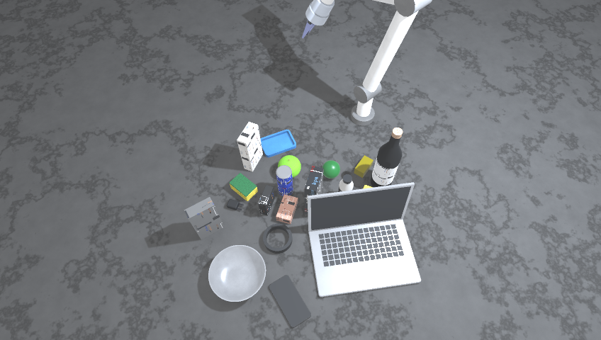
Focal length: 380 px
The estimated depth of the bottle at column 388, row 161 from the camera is 122 cm.
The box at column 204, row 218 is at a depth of 119 cm.
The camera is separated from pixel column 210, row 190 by 139 cm.
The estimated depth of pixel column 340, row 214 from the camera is 123 cm.
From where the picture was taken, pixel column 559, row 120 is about 154 cm away.
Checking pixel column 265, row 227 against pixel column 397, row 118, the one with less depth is pixel column 265, row 227.
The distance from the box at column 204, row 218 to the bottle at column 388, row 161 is 61 cm.
